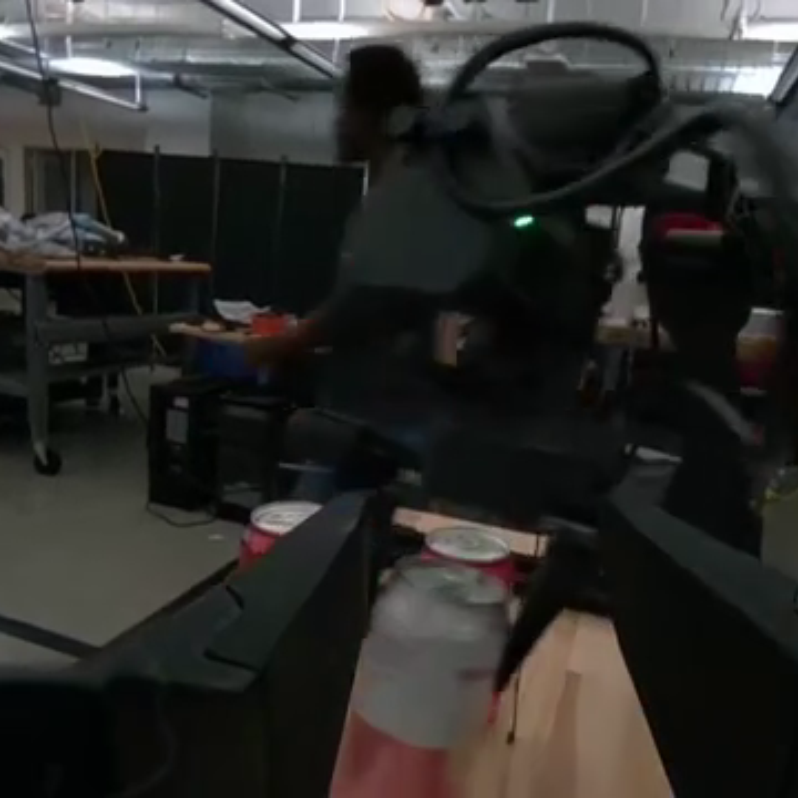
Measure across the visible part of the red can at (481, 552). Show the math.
Actual size ≈ 5.4 cm
Edges: (433, 534), (516, 565)
Size in pixels = sqrt((516 - 433)^2 + (565 - 534)^2) = 89 px
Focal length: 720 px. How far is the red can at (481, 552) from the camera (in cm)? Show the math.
Distance = focal length * actual size / size in pixels = 720 * 5.4 / 89 = 43.7 cm
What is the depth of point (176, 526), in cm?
292.2
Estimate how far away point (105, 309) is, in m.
3.763
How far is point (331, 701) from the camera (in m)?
0.082
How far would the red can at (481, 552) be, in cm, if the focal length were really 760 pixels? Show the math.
Distance = focal length * actual size / size in pixels = 760 * 5.4 / 89 = 46.1 cm
